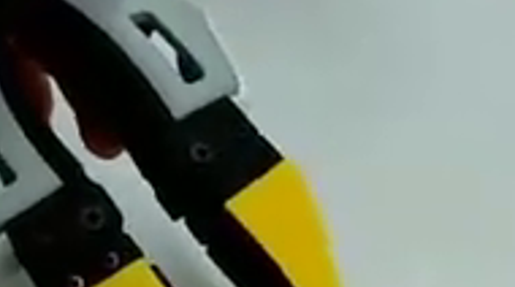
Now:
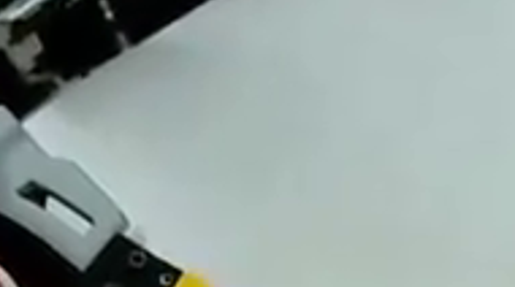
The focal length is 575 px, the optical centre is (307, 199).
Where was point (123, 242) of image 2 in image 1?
[229, 106]
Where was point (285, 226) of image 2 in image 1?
[364, 164]
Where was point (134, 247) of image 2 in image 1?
[239, 116]
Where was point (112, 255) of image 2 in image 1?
[212, 116]
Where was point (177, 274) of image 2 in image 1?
[277, 159]
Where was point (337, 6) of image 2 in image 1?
out of view
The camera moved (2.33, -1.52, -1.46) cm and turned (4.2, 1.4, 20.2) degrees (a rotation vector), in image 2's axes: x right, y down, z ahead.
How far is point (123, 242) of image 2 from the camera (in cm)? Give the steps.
In image 1: (229, 106)
Lens distortion: too large to triangulate
Depth ≈ 14.9 cm
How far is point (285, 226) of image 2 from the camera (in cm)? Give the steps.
In image 1: (364, 164)
Lens distortion: small
With the camera's turn undone = (364, 164) rotated by (-4.2, -1.4, -20.2) degrees = (342, 190)
Shift in x = 342 − 285 = 57 px
Pixels from centre = 342 − 307 = 35 px
Depth = (focal length × move right − pixels from centre × move ahead) ÷ shift = (575 × 2.33 − 35 × (-1.46)) ÷ 57 = (1339.75 − (-51.1)) ÷ 57 = 1390.85 ÷ 57 = 24.4 cm
